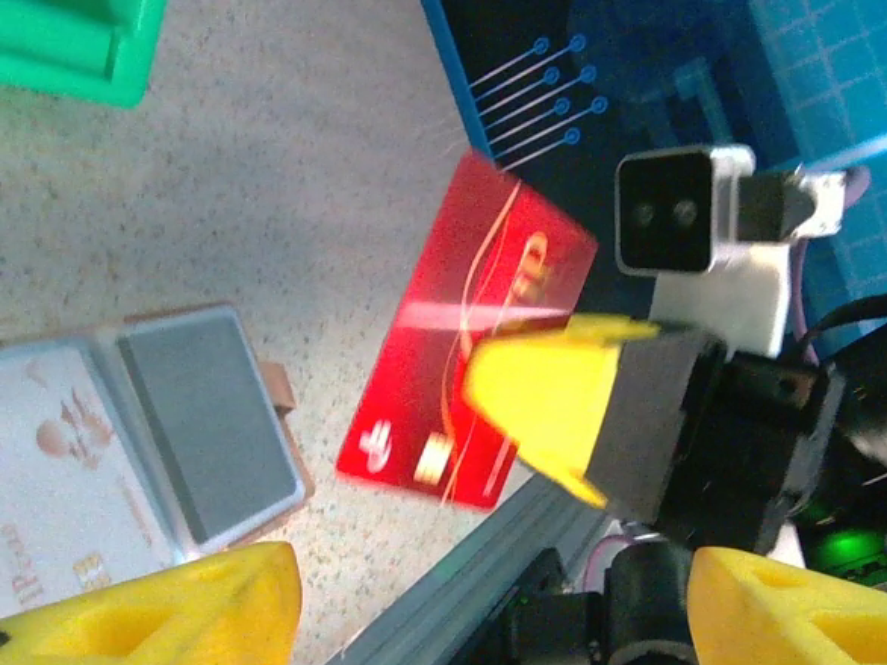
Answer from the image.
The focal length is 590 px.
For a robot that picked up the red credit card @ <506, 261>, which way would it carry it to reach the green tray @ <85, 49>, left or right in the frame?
left

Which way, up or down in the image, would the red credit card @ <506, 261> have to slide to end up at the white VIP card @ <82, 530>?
down

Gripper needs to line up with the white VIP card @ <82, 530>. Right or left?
left

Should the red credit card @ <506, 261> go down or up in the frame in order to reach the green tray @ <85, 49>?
up

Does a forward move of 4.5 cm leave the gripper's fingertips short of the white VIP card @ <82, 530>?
yes

